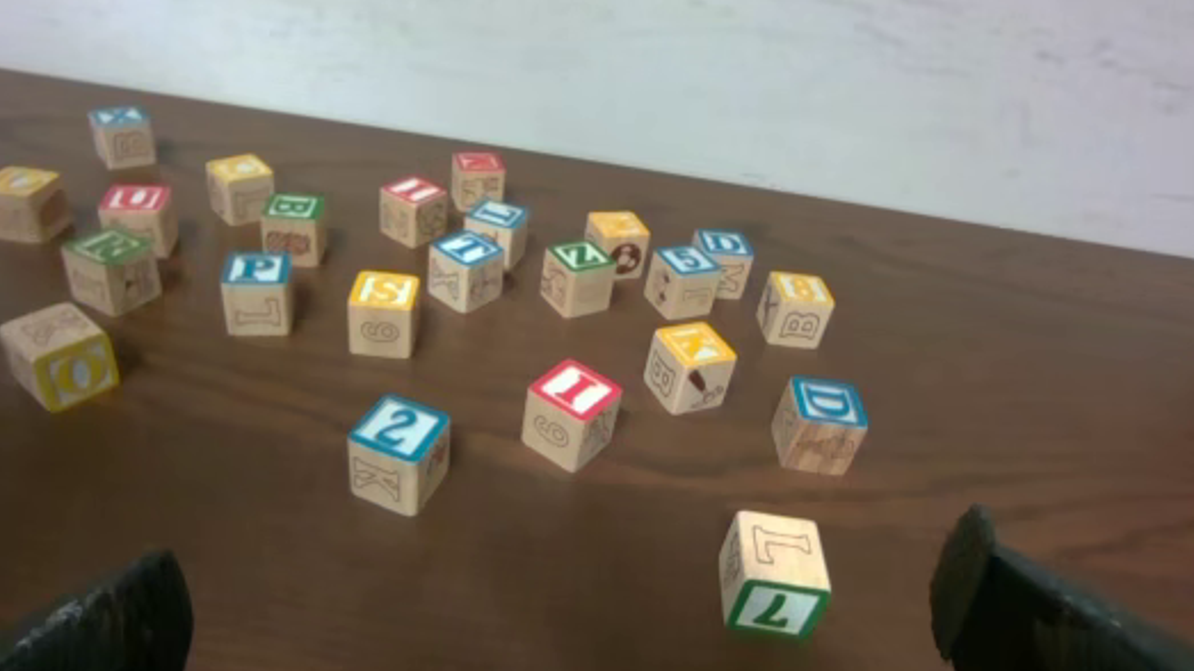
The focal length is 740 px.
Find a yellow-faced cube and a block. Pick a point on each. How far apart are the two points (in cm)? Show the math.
Yellow-faced cube: pixel (386, 290), depth ≈ 35.5 cm
Block: pixel (402, 434), depth ≈ 27.9 cm
Difference across the image ≈ 6.4 cm
Depth difference = 35.5 - 27.9 = 7.6 cm
Distance = sqrt(difference across the image^2 + depth difference^2) = sqrt(6.4^2 + 7.6^2) = 9.9 cm
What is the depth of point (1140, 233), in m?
0.59
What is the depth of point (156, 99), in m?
0.59
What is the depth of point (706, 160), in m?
0.59
